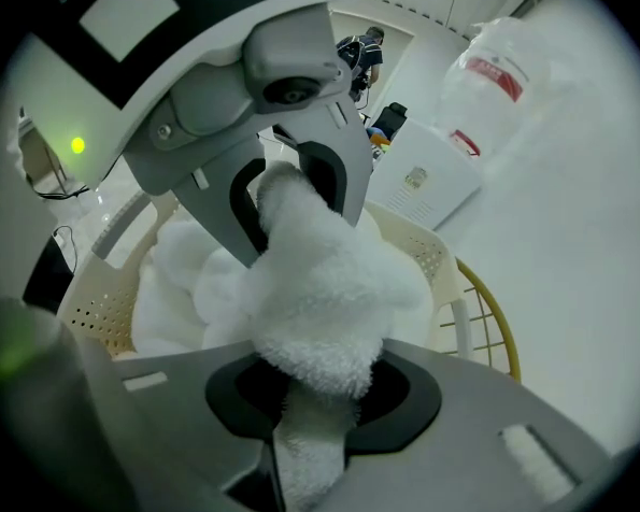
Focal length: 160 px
distance from camera to the spot at (451, 275)?
[a] 4 cm
[b] 32 cm
[c] 16 cm
[d] 8 cm
-> c
distance from camera to the spot at (416, 128)?
[a] 57 cm
[b] 31 cm
-> b
distance from camera to the spot at (393, 132)?
[a] 209 cm
[b] 54 cm
[c] 411 cm
[d] 107 cm
-> a
distance from camera to the spot at (443, 259)?
[a] 31 cm
[b] 18 cm
[c] 53 cm
[d] 10 cm
-> b
distance from camera to the spot at (397, 240)?
[a] 123 cm
[b] 66 cm
[c] 19 cm
[d] 35 cm
-> c
